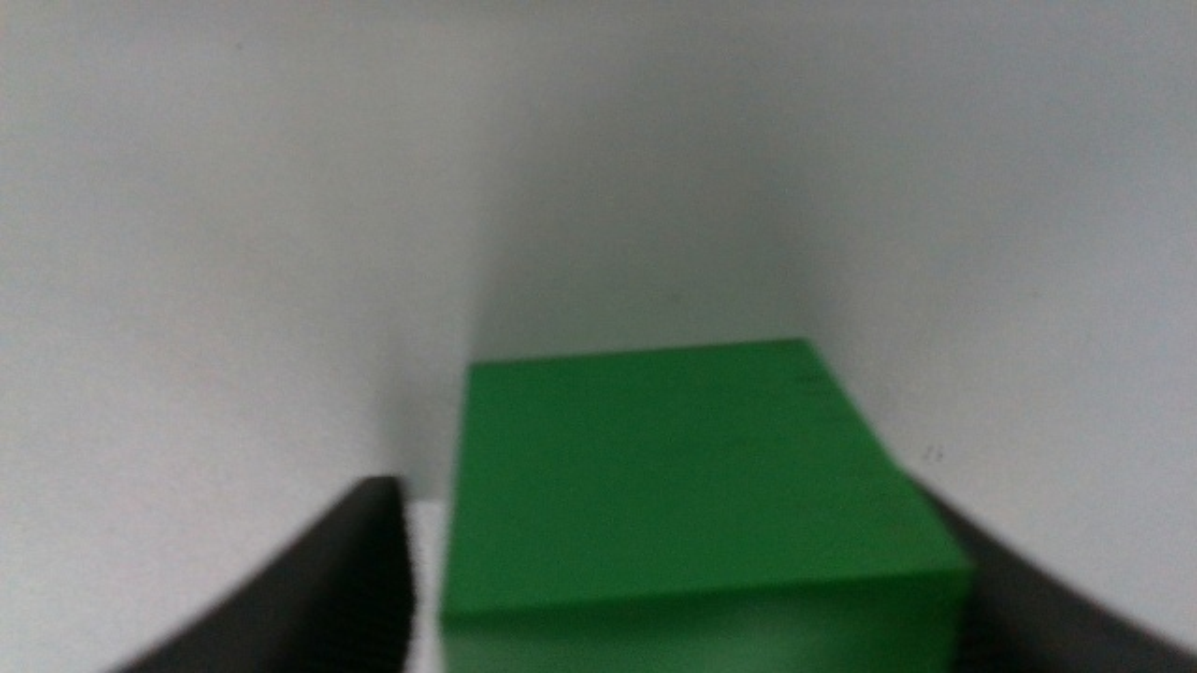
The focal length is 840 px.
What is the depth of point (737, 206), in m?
0.109
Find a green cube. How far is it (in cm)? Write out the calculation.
Position in the image: (692, 488)
Opposite edges: (455, 506), (928, 506)
Size in the image = 928 − 455 = 473 px
True size ≈ 4.9 cm
Depth = focal length × true size ÷ size in the image = 840 × 4.9 ÷ 473 = 8.7 cm
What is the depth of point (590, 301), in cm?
11.2
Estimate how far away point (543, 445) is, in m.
0.095
